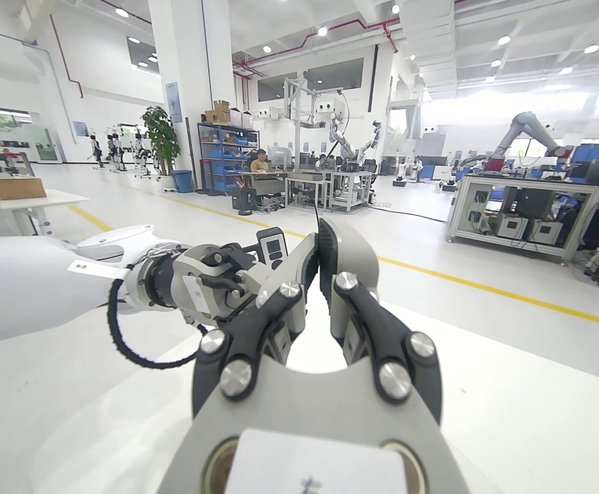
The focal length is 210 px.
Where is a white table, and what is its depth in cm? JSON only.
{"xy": [505, 421], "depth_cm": 33.8}
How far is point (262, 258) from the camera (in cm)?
28.3
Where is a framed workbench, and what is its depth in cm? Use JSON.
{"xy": [520, 210], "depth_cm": 272.2}
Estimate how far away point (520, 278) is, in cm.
209.3
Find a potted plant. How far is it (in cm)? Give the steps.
Pixel: (157, 127)
Edges: (151, 144), (176, 136)
Span in pixels = √((176 - 151)² + (144 - 136)²) = 26 px
Real span ≈ 57.1 cm
Distance from the camera = focal length × real span / span in pixels = 210 × 57.1 / 26 = 461.2 cm
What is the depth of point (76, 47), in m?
5.171
